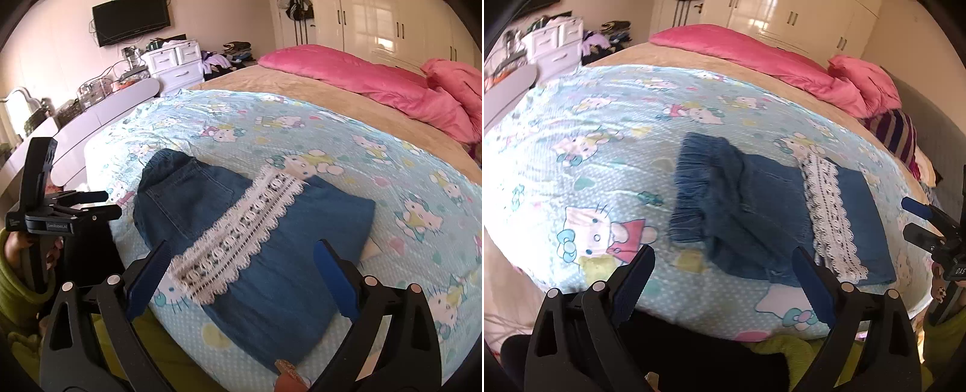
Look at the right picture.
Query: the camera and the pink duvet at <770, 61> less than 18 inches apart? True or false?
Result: false
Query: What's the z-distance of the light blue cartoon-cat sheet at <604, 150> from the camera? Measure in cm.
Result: about 21.7 centimeters
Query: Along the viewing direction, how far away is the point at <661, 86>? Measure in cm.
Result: about 38.4 centimeters
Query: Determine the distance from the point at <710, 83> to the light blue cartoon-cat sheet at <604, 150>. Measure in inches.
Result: about 15.0 inches
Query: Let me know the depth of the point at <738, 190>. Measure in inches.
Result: about 6.5 inches
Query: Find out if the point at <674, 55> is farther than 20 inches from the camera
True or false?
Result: true
